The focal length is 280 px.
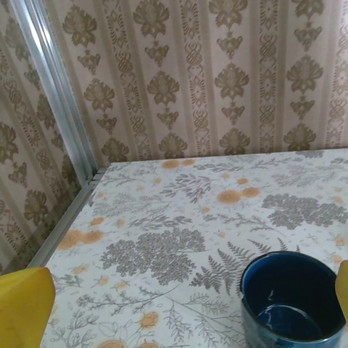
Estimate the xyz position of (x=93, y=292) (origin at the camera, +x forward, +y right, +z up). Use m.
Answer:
(0.376, -0.106, -0.156)

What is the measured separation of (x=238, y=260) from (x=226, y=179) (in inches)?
8.07

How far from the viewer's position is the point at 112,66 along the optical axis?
1.913 feet

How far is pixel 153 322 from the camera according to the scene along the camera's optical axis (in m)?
0.326

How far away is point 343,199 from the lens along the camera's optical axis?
44.9cm

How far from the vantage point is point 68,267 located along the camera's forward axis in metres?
0.420

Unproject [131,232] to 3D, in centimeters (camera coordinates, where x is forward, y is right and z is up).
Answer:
(46.5, -6.9, -9.5)

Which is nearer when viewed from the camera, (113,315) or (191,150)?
(113,315)

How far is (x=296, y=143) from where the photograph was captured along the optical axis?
61.2 cm

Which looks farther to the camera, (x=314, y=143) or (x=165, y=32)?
(x=314, y=143)

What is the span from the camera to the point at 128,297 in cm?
36.1

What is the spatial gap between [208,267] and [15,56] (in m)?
0.485

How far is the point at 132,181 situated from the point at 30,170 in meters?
0.192

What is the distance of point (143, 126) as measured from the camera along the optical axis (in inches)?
25.38

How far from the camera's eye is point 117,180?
0.613 m

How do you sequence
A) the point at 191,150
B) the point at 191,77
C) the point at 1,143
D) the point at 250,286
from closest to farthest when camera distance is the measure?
the point at 250,286 < the point at 1,143 < the point at 191,77 < the point at 191,150

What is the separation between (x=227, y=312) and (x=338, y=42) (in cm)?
50.1
